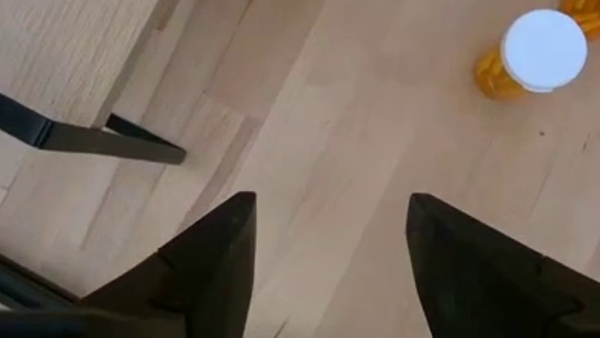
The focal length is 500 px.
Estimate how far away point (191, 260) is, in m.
0.074
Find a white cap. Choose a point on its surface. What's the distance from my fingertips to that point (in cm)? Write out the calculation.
Where the fingertips would meet: at (332, 224), depth ≈ 11.0 cm
White cap: at (545, 45), depth ≈ 26.5 cm
Ahead = object depth − fingertip depth = 26.5 − 11.0 = 15.5 cm
Right of the fingertips ≈ 13.0 cm
Down from the fingertips ≈ -6.9 cm
Total distance = √(ahead² + right² + down²) = √(15.5² + 13.0² + (-6.9)²) = 21.4 cm
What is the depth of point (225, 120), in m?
0.334
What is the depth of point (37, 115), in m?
0.171
